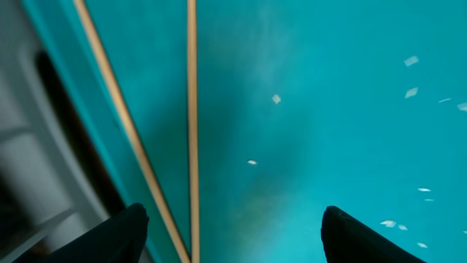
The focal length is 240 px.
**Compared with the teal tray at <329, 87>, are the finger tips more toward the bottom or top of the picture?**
bottom

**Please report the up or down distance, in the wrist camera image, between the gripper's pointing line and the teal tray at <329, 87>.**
up: 0.9 inches

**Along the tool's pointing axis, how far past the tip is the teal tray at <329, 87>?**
4.1 inches

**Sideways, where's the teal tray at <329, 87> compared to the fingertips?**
right: 2.8 inches

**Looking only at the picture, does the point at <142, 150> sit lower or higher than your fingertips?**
higher

